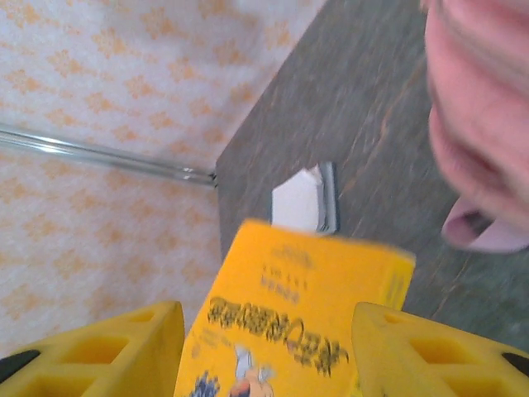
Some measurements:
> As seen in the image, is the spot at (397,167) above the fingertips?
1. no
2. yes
2. yes
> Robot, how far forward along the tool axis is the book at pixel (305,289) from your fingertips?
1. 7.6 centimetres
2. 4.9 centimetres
1. 7.6 centimetres
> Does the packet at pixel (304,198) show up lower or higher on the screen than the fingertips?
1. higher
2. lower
1. higher
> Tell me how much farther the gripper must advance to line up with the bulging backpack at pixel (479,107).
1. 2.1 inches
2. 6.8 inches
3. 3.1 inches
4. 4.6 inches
4. 4.6 inches
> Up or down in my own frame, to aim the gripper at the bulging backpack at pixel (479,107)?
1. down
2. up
2. up
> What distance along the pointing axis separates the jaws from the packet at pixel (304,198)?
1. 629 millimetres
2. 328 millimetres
2. 328 millimetres
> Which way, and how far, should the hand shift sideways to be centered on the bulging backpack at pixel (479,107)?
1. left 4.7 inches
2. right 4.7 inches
2. right 4.7 inches
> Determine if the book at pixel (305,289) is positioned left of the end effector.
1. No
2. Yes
1. No
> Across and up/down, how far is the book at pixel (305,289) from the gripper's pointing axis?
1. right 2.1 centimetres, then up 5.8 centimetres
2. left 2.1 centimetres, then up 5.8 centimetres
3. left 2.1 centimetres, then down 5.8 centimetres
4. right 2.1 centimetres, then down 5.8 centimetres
4. right 2.1 centimetres, then down 5.8 centimetres
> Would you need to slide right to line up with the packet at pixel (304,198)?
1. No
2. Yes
2. Yes
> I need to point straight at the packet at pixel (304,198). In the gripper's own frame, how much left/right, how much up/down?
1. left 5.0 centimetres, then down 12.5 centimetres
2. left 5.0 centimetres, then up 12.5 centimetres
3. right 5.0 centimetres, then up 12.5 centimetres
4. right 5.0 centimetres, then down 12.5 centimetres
4. right 5.0 centimetres, then down 12.5 centimetres
